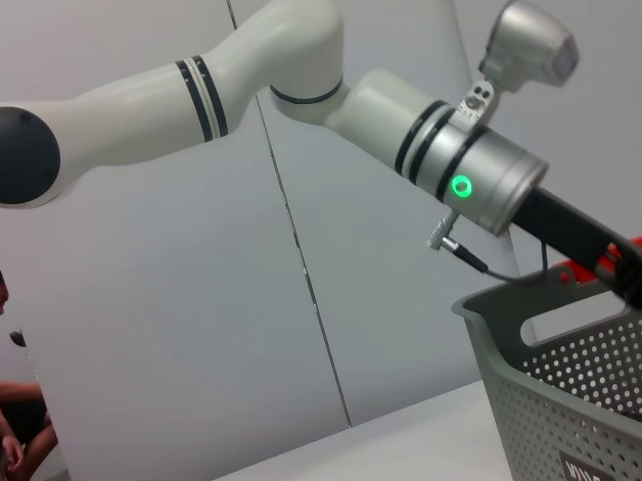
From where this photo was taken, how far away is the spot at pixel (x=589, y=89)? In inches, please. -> 28.9 inches
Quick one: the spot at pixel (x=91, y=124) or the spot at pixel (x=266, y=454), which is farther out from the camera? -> the spot at pixel (x=266, y=454)
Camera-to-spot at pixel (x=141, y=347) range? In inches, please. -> 34.9 inches
